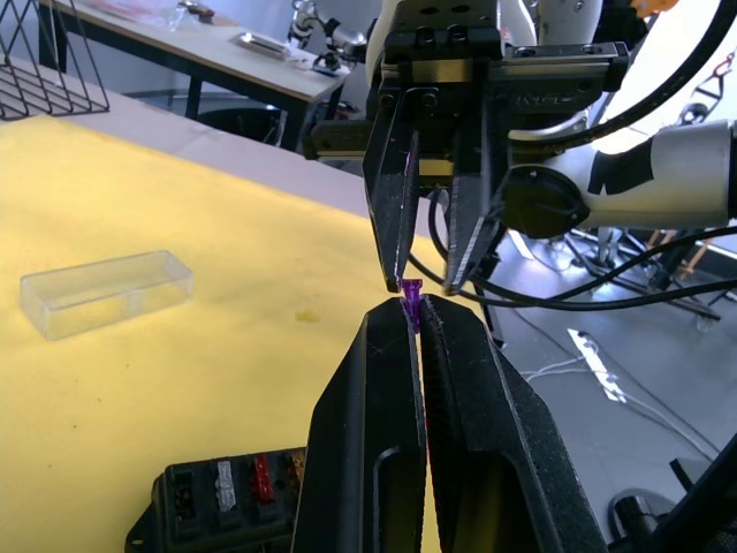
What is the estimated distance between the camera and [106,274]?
0.296 metres

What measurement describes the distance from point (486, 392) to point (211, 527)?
0.518 feet

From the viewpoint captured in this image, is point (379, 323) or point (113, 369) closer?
point (379, 323)

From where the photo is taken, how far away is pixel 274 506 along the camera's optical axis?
0.624ft

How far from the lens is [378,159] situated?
138 mm

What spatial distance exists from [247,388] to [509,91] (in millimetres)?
206

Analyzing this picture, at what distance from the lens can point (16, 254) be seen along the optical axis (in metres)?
0.296

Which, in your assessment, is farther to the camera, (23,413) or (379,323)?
(23,413)

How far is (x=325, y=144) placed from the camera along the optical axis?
208 millimetres

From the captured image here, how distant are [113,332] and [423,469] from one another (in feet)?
0.848

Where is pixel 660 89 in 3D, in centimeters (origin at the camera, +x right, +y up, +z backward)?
(15.0, 9.4, -23.0)

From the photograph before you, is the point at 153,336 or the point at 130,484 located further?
the point at 153,336

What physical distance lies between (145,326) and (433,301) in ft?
0.784

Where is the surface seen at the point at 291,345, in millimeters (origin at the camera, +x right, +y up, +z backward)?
(-51, -48, -306)

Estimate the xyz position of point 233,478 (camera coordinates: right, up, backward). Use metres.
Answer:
(-0.058, -0.089, -0.195)

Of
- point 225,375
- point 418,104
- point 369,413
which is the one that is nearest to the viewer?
point 369,413

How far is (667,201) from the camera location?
0.275 metres

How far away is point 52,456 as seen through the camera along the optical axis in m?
0.199

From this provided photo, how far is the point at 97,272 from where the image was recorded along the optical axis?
292mm

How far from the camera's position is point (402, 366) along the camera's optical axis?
70 millimetres

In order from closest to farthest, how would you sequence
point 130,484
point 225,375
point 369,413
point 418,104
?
point 369,413 → point 418,104 → point 130,484 → point 225,375

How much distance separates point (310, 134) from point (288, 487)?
6.31 inches

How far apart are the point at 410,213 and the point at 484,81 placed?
0.182ft
